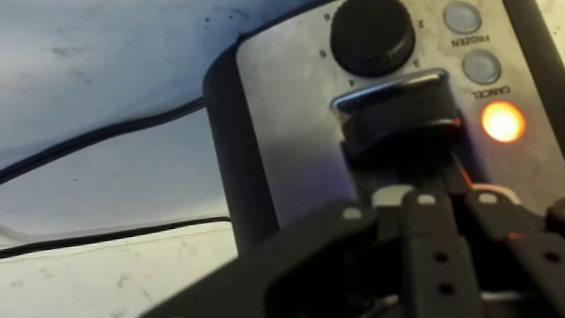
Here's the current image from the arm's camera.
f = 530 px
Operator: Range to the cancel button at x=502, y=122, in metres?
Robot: Somewhere near 0.151 metres.
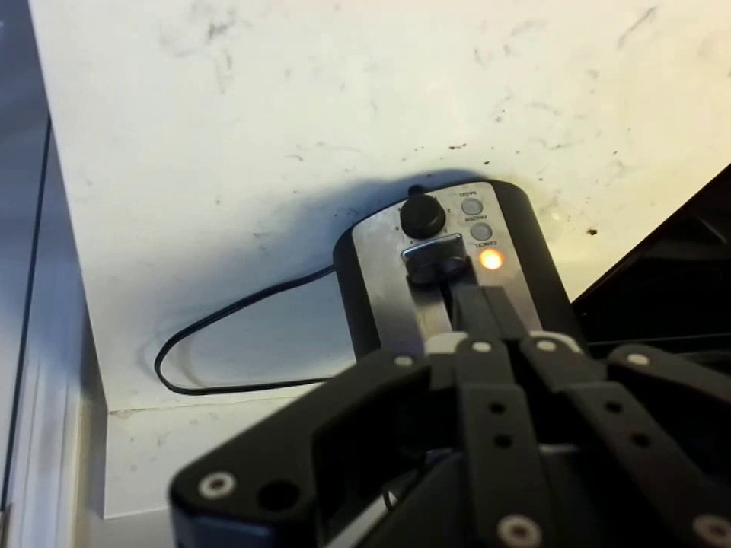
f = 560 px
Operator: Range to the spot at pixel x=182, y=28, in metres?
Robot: Somewhere near 0.262 metres.
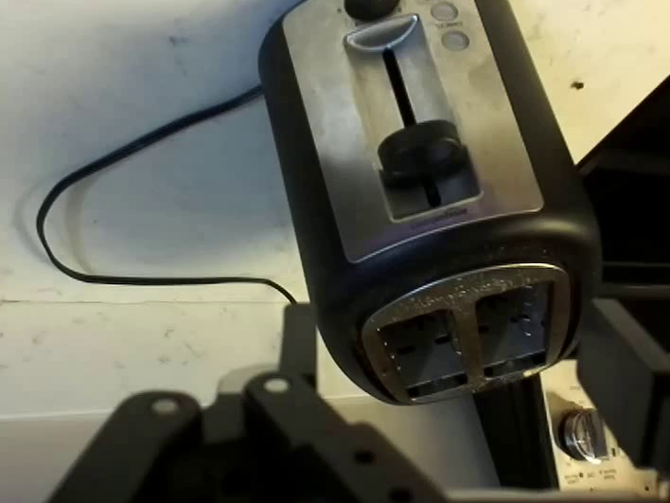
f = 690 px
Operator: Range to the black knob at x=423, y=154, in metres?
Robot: Somewhere near 0.304 metres.
